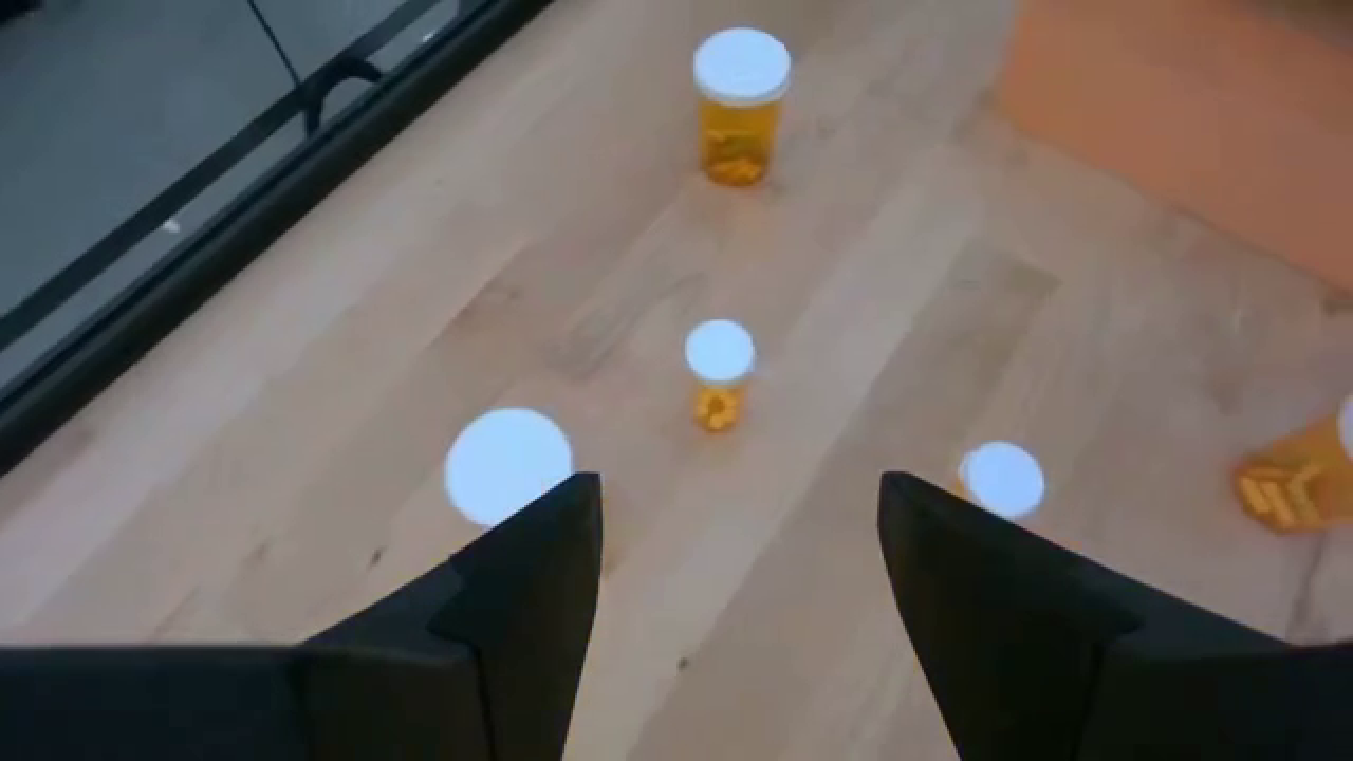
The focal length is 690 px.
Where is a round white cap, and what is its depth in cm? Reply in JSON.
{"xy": [998, 472], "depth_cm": 23.8}
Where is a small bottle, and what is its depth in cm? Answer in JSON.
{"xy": [745, 64], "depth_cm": 31.5}
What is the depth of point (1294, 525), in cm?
27.9
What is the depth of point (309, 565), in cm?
29.2
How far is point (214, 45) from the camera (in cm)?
162.1
